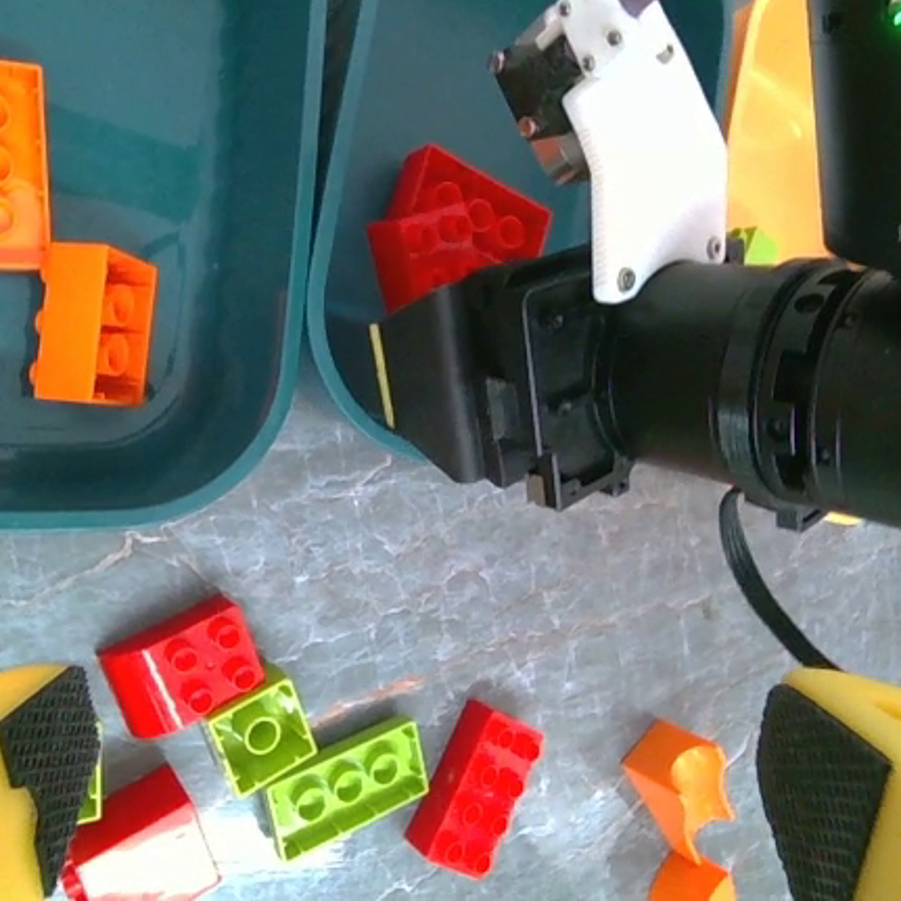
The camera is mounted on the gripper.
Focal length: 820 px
Quick question, how long is the lime rectangular brick at (358, 780)?
[A] 6.4 centimetres
[B] 4.6 centimetres
Answer: [A] 6.4 centimetres
the red lego at (187, 665), width
[A] 4.8 centimetres
[B] 1.4 centimetres
[C] 2.6 centimetres
[D] 9.0 centimetres
Answer: [A] 4.8 centimetres
How far back from the lens is the red lego at (187, 665)?
[A] 27.7 centimetres
[B] 9.5 centimetres
[C] 16.2 centimetres
[D] 47.5 centimetres
Answer: [A] 27.7 centimetres
